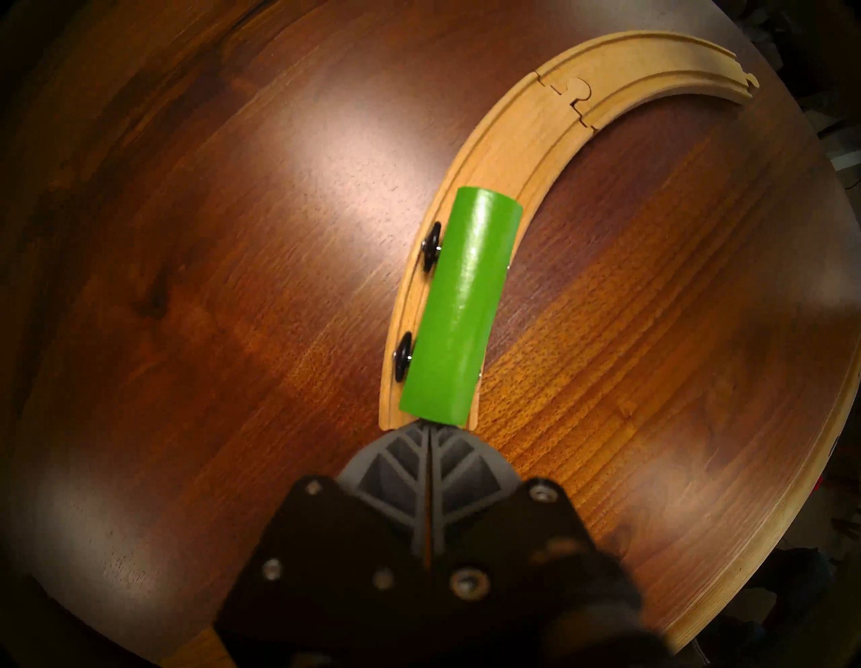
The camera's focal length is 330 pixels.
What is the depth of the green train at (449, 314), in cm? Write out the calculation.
Actual size ~ 8.3 cm
Edges: (422, 418), (483, 188)
Apparent size = sqrt((483 - 422)**2 + (418 - 188)**2) = 238 px
Distance from the camera = focal length * actual size / apparent size = 330 * 8.3 / 238 = 11.5 cm
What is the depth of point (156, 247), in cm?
13.3
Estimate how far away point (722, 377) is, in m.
0.15
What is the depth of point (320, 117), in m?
0.14
